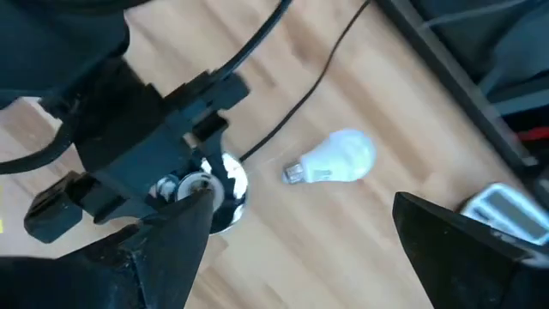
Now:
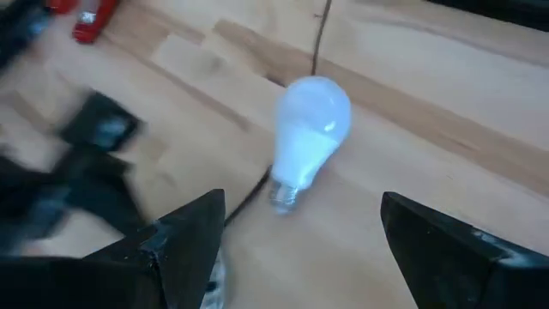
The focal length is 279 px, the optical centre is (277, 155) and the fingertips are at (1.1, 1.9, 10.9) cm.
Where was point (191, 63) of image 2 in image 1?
[233, 8]
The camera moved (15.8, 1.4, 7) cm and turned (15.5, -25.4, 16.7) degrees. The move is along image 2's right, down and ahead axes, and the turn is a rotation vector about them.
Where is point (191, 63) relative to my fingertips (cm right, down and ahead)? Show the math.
In image 1: (233, 8)
Lens distortion: small
With the camera's turn undone = (233, 8) rotated by (-15.5, 25.4, -16.7) degrees = (329, 93)
Disparity in x = 329 − 191 = 138 px
Pixels from centre = 329 − 277 = 52 px
Depth = (focal length × move right − pixels from centre × move ahead) ÷ disparity = (279 × 15.8 − 52 × 7) ÷ 138 = (4408.2 − 364) ÷ 138 = 4044.2 ÷ 138 = 29.3 cm
Right of the camera = (x − centre x) × depth ÷ focal length = (191 − 277) × 29.3 ÷ 279 = -9.0 cm
Down from the camera = (y − centre y) × depth ÷ focal length = (63 − 155) × 29.3 ÷ 279 = -9.7 cm
Offset = (right, down, depth) − fingertips = (-9.0, -9.7, 29.3) − (1.1, 1.9, 10.9) = (-10.1, -11.6, 18.4) cm
Between the fingers? no
